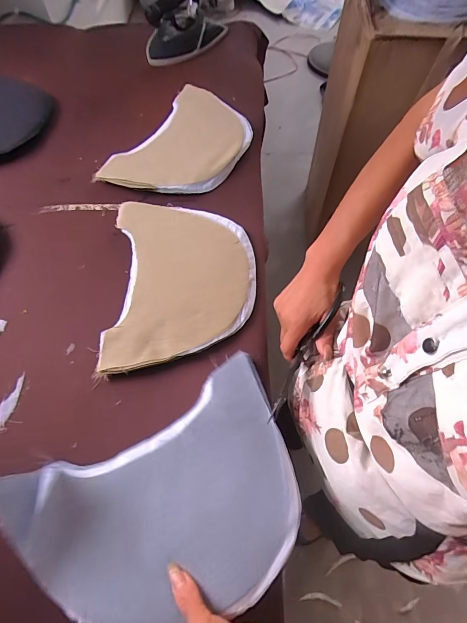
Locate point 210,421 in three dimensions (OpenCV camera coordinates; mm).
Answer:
(-27, 132, 420)

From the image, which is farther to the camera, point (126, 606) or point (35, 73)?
point (35, 73)

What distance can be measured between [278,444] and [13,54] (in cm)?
105.0

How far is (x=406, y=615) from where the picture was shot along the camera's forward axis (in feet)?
3.206

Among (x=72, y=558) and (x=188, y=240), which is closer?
(x=72, y=558)

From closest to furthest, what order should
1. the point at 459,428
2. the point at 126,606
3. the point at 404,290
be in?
the point at 459,428
the point at 404,290
the point at 126,606

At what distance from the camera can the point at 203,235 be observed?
557 millimetres

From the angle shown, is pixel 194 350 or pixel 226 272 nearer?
pixel 194 350

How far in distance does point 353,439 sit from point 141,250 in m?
0.410

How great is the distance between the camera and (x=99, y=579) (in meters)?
0.313

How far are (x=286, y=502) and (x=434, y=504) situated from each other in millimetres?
164

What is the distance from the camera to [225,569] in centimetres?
32.6

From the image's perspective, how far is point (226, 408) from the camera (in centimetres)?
42.9

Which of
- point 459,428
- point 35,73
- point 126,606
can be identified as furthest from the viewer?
point 35,73

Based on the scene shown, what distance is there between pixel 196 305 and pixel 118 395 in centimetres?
16.0

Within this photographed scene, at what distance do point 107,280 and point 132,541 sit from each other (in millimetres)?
359

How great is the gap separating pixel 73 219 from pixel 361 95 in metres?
0.816

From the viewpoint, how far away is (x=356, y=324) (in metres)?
0.302

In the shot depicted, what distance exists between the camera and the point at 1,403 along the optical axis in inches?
17.97

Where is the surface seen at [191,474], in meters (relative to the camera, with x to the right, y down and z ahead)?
(-0.046, 0.178, 0.382)

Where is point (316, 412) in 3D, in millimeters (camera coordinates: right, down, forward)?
(95, 116, 401)

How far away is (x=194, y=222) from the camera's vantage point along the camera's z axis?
22.47 inches

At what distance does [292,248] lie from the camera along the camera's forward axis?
1.738m
